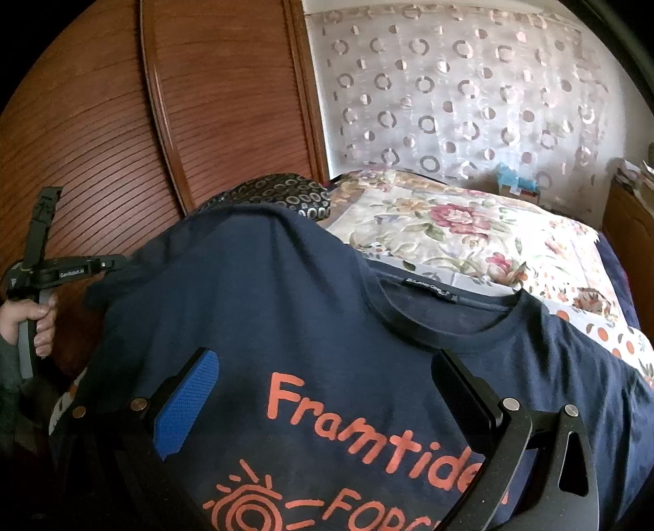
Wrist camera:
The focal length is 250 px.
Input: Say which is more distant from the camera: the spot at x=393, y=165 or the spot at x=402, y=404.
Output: spot at x=393, y=165
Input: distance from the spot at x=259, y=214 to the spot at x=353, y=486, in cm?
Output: 31.7
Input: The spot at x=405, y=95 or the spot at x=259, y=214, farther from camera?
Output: spot at x=405, y=95
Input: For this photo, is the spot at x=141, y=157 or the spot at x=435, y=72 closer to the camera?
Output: spot at x=141, y=157
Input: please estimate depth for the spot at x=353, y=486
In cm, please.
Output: 12.8
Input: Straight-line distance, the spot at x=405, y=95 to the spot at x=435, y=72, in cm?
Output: 29.4
